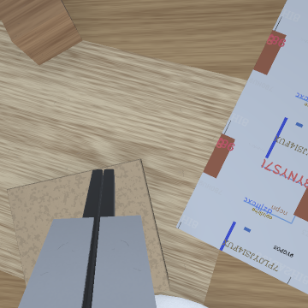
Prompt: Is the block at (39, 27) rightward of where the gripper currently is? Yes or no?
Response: no

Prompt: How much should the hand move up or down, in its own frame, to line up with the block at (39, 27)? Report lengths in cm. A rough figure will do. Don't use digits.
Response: up: nine centimetres

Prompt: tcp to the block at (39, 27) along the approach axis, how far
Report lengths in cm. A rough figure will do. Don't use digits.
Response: eight centimetres

